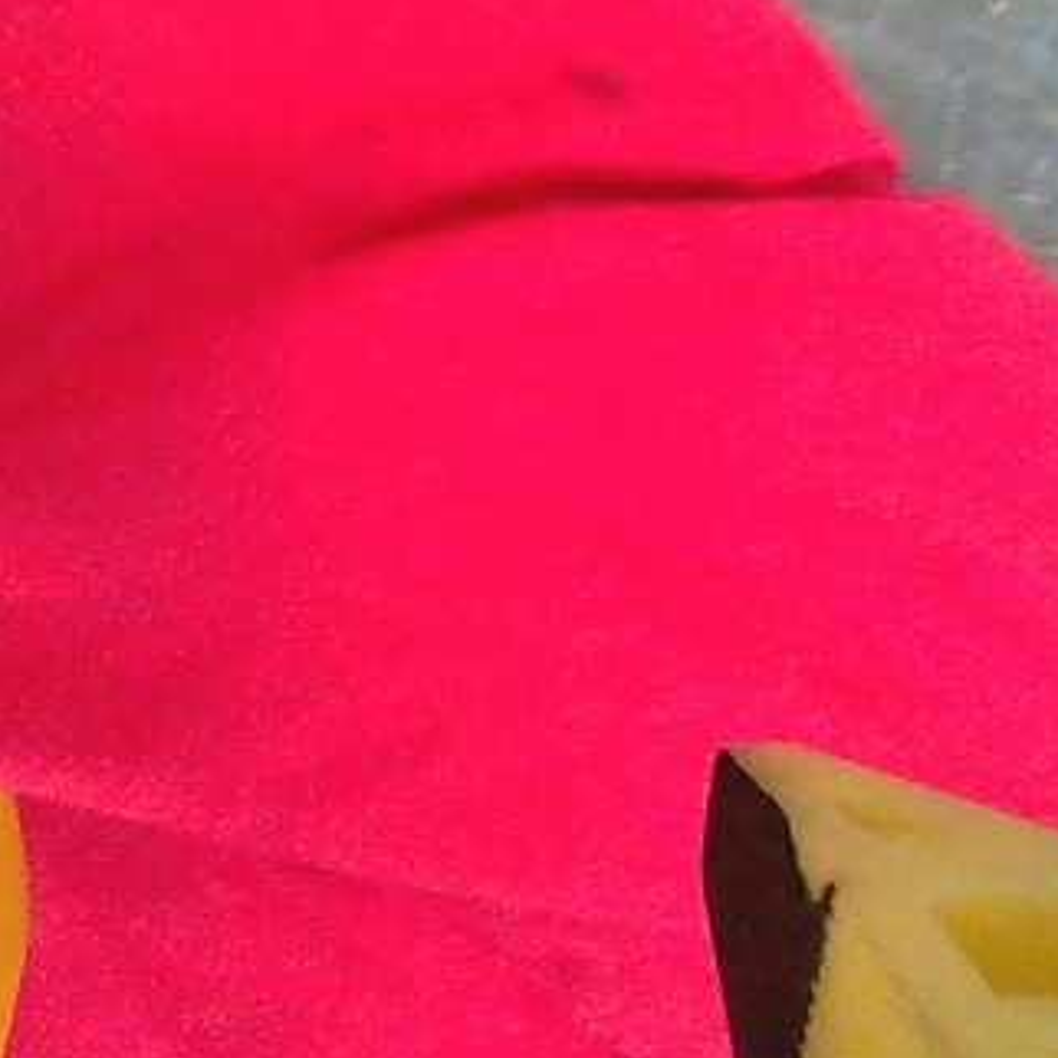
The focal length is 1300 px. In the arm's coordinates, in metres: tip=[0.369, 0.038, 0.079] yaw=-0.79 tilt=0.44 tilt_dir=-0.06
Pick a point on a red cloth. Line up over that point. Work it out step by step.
Red cloth: pixel (205, 303)
Spot straight below the gripper: (177, 535)
Offset right in the image ~ 0.005 m
Offset up in the image ~ 0.029 m
Image right, in the arm's axes = (cos(yaw), sin(yaw)) = (cos(-0.79), sin(-0.79)) = (0.704, -0.710)
Image up, in the arm's axes = (-sin(yaw), cos(yaw)) = (0.710, 0.704)
Move = offset right * image right + offset up * image up = 0.005 * (0.704, -0.710) + 0.029 * (0.710, 0.704) = (0.024, 0.017) m
Target = tip + move = (0.369, 0.038) + (0.024, 0.017) = (0.393, 0.055) m
Length of the move = sqrt(0.024**2 + 0.017**2) = 0.029 m
Lined up before the move (within 0.02 m)? 0.029 >= 0.02, so no
